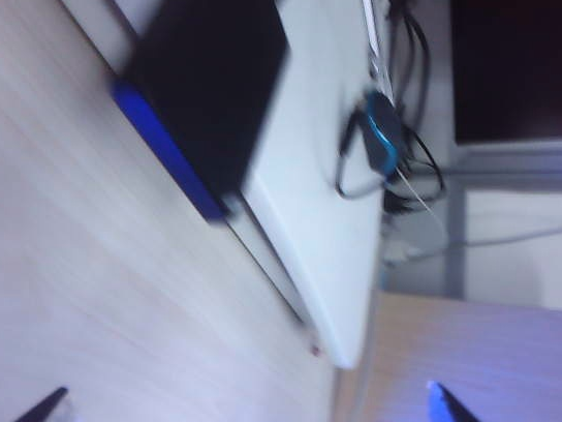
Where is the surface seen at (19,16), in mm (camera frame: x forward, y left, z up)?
(184, 101, 75)

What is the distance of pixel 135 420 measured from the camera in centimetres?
25.5

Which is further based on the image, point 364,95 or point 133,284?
point 364,95

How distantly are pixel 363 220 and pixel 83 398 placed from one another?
35.2 centimetres

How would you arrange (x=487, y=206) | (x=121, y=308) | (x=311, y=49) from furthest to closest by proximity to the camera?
(x=487, y=206), (x=311, y=49), (x=121, y=308)

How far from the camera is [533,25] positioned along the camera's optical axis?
0.529 m

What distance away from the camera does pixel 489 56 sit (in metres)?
0.576

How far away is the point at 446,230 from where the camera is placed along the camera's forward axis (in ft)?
3.009

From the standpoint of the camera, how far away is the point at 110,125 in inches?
9.09

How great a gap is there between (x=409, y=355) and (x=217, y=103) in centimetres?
55.7

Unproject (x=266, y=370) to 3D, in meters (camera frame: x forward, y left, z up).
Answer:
(0.416, 0.013, -0.141)

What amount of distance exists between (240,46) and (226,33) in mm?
12

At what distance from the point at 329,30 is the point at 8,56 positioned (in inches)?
10.11

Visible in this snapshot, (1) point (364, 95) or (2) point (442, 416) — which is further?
(1) point (364, 95)

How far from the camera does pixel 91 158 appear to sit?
0.220 m

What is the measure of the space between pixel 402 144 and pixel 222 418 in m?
0.334

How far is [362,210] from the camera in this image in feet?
1.659

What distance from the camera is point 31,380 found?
0.194 m

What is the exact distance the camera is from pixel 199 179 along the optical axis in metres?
0.180

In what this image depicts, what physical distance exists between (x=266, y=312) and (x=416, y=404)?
0.332m

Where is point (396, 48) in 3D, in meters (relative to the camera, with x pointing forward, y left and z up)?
(0.683, -0.169, 0.239)

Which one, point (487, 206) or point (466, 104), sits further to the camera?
point (487, 206)

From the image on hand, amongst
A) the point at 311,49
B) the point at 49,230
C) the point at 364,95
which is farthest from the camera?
the point at 364,95
